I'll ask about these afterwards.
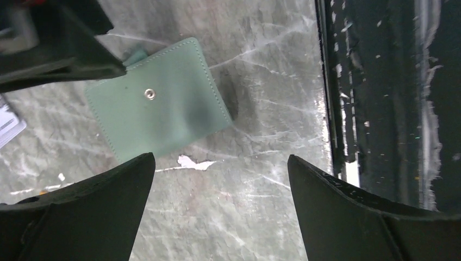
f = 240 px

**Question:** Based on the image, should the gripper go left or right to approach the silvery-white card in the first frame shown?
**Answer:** Left

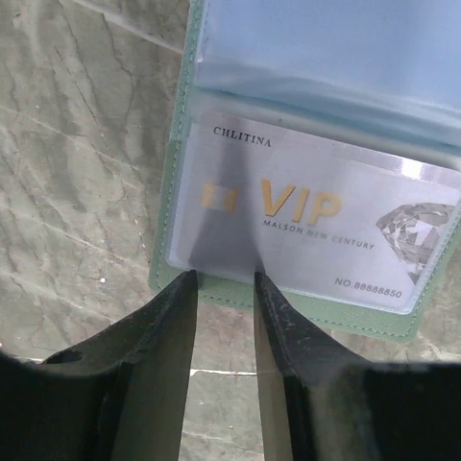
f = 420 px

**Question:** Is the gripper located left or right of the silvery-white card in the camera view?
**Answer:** Left

